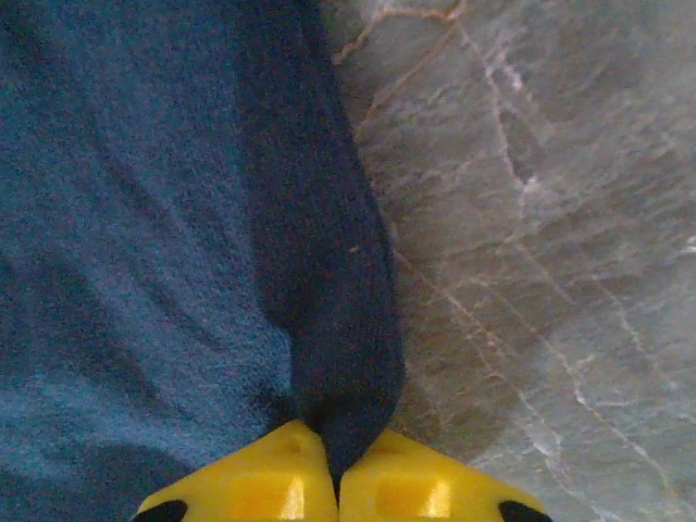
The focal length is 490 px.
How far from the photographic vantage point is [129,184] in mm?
82

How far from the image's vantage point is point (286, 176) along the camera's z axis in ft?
0.236

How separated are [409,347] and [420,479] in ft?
0.068

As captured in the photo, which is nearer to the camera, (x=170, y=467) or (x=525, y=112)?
(x=525, y=112)

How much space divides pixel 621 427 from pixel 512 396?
0.017 metres

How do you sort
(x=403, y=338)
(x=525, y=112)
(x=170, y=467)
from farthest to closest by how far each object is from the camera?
(x=170, y=467) > (x=403, y=338) > (x=525, y=112)

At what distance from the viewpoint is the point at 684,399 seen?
0.072 meters

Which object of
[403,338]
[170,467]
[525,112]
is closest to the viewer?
[525,112]

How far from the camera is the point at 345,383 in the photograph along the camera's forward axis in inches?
3.20

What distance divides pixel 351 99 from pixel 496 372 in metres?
0.048

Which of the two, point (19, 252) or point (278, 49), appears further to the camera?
point (19, 252)

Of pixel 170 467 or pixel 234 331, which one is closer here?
pixel 234 331

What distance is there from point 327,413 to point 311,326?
16 millimetres

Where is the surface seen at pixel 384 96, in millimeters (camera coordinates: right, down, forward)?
(5, -22, 65)

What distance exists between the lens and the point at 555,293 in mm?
71

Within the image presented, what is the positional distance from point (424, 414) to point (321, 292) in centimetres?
3.0

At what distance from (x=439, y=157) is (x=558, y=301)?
2.7 cm

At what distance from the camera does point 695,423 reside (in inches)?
2.88

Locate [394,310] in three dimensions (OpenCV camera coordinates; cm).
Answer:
(0.7, 0.8, 7.8)

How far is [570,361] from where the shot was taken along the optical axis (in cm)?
7.5

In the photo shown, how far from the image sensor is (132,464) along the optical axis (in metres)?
0.114

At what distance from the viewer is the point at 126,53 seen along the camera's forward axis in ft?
0.236

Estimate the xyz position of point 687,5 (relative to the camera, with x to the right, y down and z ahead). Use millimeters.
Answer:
(36, -27, 52)
